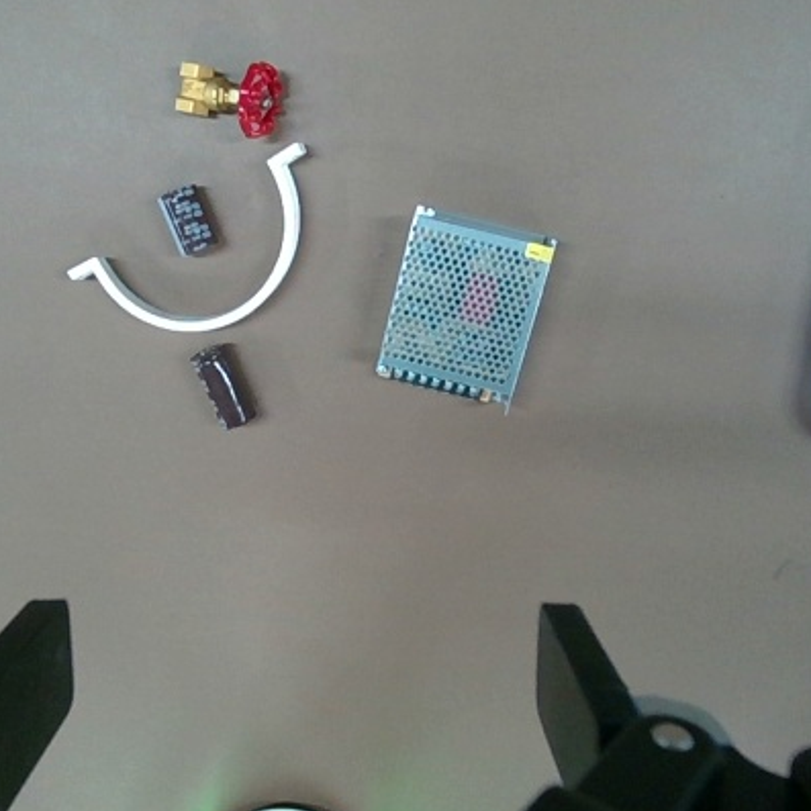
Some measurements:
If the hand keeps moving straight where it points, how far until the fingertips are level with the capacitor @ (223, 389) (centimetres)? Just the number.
43.4

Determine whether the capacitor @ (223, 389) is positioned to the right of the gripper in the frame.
Nope

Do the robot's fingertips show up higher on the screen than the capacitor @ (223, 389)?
Nope

